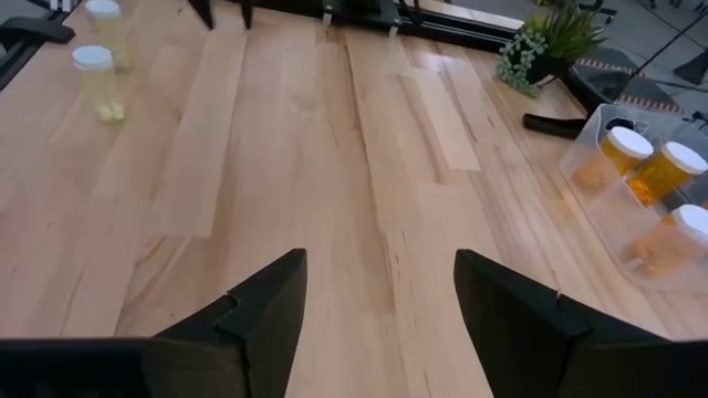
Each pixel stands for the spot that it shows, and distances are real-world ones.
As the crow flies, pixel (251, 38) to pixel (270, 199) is 27.5 cm.
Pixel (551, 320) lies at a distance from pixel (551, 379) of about 1.1 cm.
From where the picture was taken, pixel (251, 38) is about 47.0 cm away.
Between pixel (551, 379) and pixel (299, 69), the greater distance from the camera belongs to pixel (299, 69).
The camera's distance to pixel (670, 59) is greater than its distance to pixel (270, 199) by 312.0 cm.
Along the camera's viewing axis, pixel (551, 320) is 6.4 cm out.
